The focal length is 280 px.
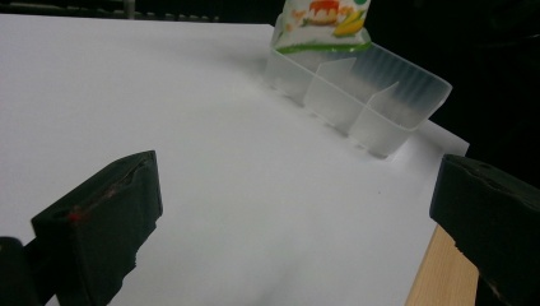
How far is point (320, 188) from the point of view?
0.881 ft

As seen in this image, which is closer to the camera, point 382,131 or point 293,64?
point 382,131

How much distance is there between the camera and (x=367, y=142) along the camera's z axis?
34.7 cm

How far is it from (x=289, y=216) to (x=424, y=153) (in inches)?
10.90

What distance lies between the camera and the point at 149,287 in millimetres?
155

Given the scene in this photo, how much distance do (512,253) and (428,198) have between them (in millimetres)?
286

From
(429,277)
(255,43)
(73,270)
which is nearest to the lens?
(73,270)

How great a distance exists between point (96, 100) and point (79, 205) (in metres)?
0.246

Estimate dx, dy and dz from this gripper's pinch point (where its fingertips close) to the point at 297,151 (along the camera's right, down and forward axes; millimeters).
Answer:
(20, -10, 190)

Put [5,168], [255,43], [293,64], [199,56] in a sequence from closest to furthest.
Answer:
1. [5,168]
2. [293,64]
3. [199,56]
4. [255,43]

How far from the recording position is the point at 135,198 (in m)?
0.075

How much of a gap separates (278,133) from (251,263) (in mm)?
166

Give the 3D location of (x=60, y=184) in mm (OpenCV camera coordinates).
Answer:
(-141, 21, 184)

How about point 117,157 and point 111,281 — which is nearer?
point 111,281

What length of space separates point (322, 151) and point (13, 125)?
28.0 cm

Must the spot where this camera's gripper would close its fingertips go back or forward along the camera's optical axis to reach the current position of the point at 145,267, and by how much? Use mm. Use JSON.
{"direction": "forward", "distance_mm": 49}

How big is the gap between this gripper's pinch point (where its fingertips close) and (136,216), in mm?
61

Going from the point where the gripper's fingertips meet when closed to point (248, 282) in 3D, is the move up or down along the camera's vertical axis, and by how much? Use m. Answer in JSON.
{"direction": "down", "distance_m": 0.075}

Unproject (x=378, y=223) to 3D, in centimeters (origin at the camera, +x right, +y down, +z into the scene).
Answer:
(10.1, 6.5, 25.6)

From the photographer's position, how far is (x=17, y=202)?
0.167 m

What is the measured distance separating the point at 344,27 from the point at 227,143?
23.5cm

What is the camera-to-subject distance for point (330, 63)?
15.30 inches

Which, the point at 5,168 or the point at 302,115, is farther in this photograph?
the point at 302,115

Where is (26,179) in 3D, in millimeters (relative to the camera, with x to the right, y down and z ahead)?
(-160, 17, 179)

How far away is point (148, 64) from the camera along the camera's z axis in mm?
343

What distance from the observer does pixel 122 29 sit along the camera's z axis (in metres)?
0.394

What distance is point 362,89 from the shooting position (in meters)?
0.455
